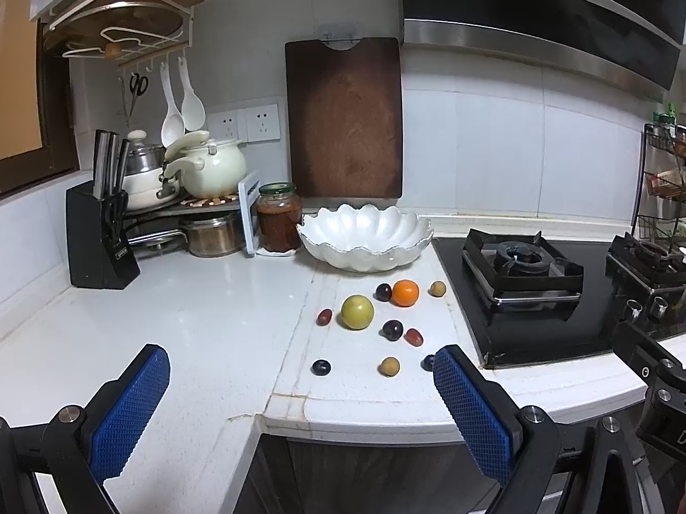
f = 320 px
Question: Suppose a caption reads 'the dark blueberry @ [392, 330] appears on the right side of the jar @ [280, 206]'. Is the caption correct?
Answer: yes

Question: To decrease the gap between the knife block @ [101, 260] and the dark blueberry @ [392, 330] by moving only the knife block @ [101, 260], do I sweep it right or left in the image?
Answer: right

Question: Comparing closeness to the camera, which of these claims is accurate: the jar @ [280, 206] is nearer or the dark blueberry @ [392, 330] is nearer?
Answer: the dark blueberry is nearer

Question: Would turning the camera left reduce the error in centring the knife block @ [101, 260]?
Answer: yes

